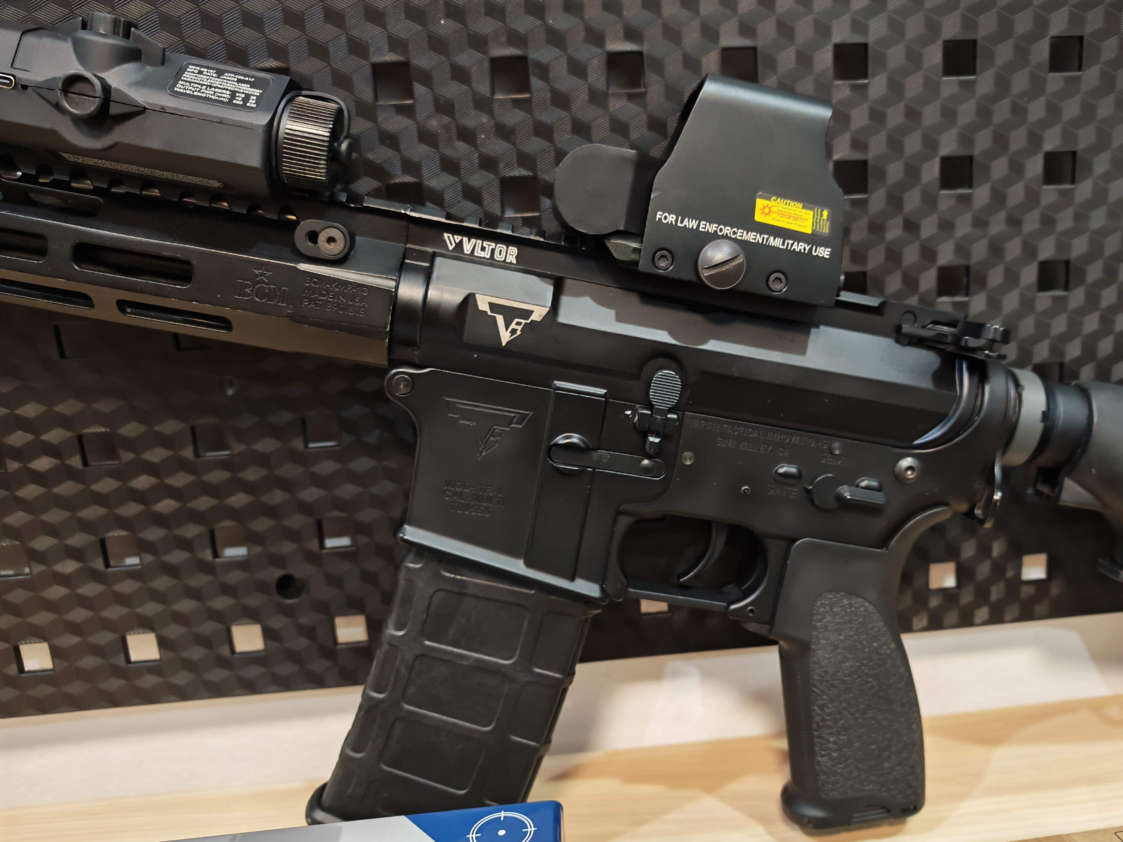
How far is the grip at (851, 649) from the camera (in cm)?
32.6
